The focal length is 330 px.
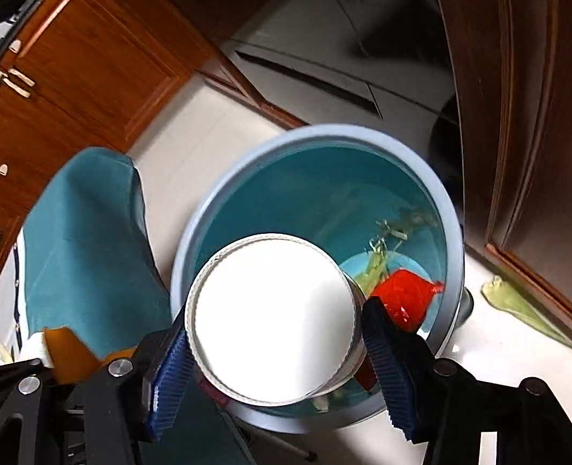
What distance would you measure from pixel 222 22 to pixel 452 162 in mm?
419

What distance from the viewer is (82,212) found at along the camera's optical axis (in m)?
0.376

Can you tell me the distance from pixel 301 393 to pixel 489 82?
21.1 cm

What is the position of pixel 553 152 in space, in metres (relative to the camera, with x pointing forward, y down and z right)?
(0.171, -0.054, 0.190)

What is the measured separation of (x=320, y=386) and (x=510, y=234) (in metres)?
0.365

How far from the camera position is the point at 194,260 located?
291 millimetres

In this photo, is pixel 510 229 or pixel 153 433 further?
pixel 510 229

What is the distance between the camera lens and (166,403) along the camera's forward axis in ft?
0.249

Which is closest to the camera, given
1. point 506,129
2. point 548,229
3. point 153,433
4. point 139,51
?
point 153,433

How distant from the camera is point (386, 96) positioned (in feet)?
1.035

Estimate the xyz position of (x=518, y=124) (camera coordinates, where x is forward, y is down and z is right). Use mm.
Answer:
(180, -75, 164)

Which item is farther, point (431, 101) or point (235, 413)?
point (431, 101)

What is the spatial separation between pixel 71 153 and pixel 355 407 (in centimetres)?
125.5

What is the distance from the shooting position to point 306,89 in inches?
19.23

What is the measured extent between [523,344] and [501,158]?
41.5 centimetres

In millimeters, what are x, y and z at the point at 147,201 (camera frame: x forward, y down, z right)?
(1112, -108, -500)

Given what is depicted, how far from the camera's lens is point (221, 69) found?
0.758 meters

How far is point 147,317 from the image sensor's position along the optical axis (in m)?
0.319

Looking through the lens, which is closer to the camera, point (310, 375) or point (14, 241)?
point (310, 375)

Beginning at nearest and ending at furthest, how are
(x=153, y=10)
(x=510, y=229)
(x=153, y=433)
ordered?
(x=153, y=433), (x=510, y=229), (x=153, y=10)

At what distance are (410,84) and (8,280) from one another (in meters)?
0.652

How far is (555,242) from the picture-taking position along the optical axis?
0.257m

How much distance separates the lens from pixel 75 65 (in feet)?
2.750
